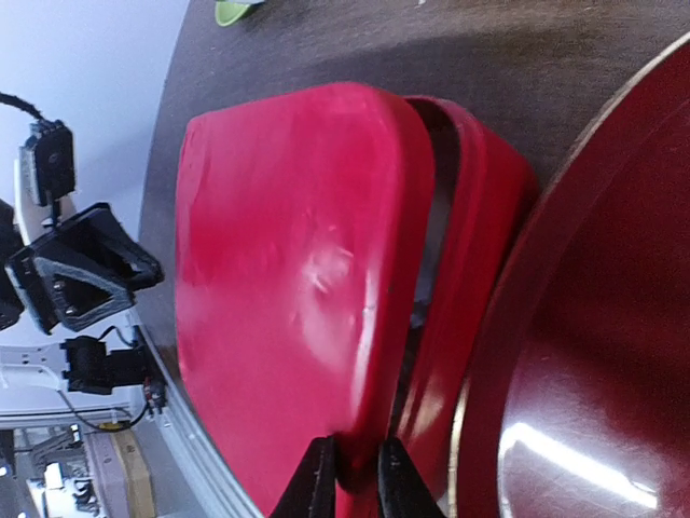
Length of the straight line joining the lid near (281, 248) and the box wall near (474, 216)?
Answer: 60 mm
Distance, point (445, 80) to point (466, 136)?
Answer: 85 mm
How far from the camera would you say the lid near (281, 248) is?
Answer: 116 mm
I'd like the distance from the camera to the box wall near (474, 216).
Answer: 96 mm
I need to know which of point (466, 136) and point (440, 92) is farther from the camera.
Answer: Point (440, 92)
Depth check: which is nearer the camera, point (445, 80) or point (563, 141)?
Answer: Point (563, 141)
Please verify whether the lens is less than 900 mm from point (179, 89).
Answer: Yes
